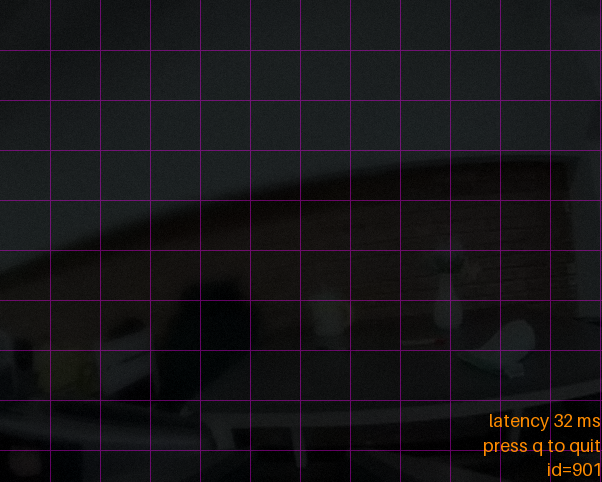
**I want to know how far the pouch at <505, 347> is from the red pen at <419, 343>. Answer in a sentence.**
The distance is about 29 cm.

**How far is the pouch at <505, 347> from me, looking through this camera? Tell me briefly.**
55 cm, roughly.

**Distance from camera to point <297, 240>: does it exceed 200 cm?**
No

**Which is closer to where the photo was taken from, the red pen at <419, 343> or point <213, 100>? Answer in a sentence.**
The red pen at <419, 343> is nearer.

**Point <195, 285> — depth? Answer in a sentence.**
It's roughly 128 cm from the lens.

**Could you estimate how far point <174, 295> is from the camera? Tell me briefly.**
Roughly 145 cm from the viewpoint.

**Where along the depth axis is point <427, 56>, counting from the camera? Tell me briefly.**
Close to 121 cm.

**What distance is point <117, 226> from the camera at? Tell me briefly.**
Somewhere near 141 cm.

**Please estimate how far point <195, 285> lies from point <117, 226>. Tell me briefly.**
~59 cm

